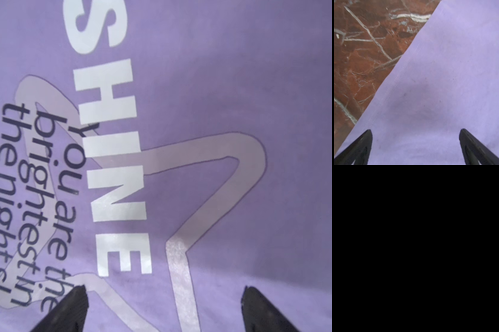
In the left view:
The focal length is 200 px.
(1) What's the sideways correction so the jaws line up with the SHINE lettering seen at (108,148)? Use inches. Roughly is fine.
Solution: Left: 1 in.
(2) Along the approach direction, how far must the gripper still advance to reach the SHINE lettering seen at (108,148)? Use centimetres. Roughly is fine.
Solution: 5 cm.
